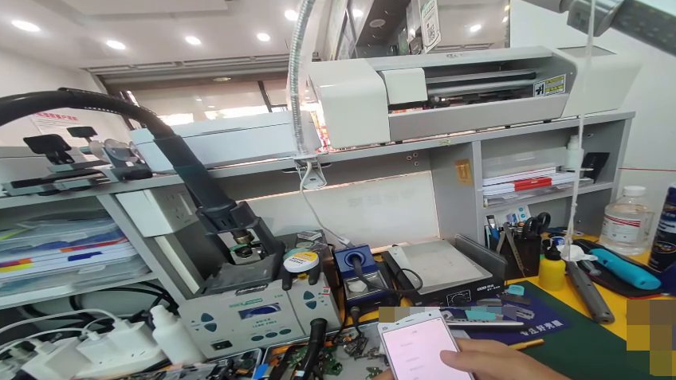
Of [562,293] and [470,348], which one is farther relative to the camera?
[562,293]

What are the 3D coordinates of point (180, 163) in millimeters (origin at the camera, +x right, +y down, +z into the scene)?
(-180, -39, 342)

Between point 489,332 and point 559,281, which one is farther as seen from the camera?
point 559,281

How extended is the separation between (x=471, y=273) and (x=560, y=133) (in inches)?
17.16

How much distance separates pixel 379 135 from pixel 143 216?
357 mm

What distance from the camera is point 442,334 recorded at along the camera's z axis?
220 mm

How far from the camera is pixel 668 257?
0.323 metres

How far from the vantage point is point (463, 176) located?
436 millimetres

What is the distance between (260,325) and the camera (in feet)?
1.158

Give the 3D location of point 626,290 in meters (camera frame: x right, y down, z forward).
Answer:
(0.449, 0.206, 0.310)

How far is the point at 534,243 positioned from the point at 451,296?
7.62 inches

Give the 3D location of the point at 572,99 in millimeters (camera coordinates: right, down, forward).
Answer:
(381, -197, 376)

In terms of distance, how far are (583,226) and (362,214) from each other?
535 mm

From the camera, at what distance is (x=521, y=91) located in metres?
0.449

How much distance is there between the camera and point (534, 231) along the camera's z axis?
1.209ft

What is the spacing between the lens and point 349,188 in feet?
1.929

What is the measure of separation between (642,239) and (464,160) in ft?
1.313

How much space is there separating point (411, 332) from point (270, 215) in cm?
45.5

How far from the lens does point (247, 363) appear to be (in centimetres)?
34.5

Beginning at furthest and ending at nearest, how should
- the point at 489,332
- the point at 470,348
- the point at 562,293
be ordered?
the point at 562,293, the point at 489,332, the point at 470,348

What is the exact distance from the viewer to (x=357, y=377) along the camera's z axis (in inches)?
11.47

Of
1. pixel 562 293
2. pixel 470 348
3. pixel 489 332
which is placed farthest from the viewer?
pixel 562 293
